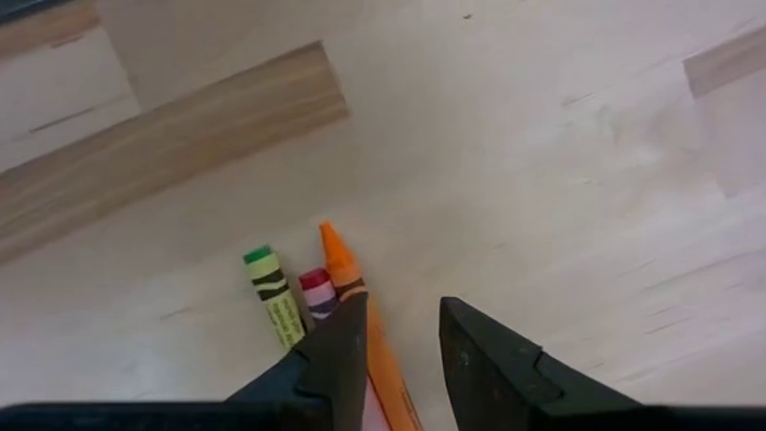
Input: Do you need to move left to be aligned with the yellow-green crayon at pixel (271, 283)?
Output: yes
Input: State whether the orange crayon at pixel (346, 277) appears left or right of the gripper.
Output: left
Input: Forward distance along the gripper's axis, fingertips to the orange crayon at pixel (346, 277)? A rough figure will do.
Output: roughly 1 cm
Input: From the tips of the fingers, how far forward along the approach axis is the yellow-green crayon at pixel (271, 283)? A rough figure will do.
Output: roughly 1 cm
